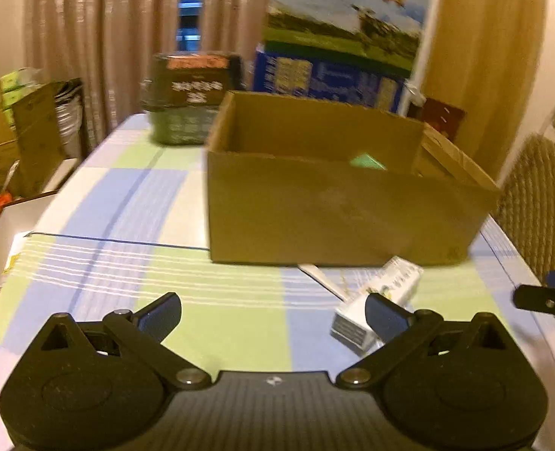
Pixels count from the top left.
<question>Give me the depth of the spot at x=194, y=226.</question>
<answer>Approximately 344 millimetres.</answer>
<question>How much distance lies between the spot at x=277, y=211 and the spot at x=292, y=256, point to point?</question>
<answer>Approximately 64 millimetres.</answer>
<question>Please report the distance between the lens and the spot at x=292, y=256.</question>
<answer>Approximately 302 millimetres.</answer>
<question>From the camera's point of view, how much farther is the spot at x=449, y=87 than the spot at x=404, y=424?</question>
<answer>Approximately 583 millimetres.</answer>
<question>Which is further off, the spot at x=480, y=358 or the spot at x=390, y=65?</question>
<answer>The spot at x=390, y=65.</answer>
